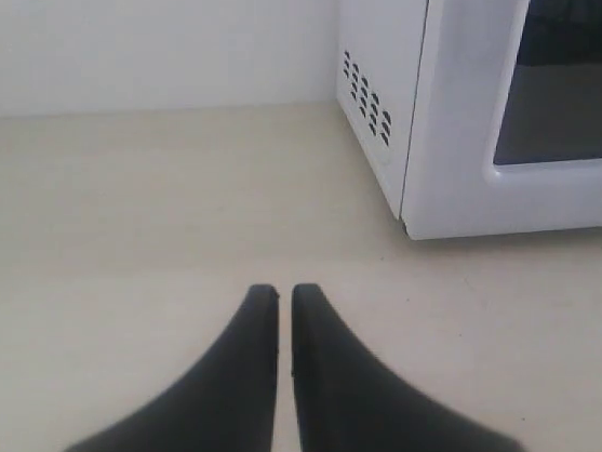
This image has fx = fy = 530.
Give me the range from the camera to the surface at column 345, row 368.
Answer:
7.8 cm
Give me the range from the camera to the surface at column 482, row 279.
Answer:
40.1 cm
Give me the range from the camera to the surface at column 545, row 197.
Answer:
38.9 cm
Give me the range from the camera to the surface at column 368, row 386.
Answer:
7.2 cm
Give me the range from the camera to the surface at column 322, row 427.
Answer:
6.2 cm
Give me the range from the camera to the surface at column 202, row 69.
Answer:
62.7 cm
